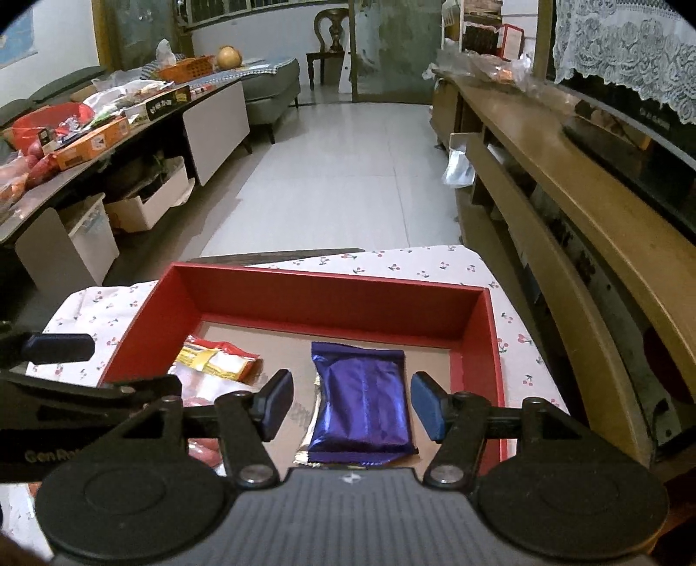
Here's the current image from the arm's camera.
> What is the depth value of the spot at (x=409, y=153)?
1337 mm or so.
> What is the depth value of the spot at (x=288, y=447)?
231 mm or so.
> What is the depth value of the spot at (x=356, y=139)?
1493 mm or so.
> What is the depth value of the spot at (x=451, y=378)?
266 mm or so.
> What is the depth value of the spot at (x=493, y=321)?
221 mm or so.
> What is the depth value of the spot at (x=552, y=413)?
74 mm or so.
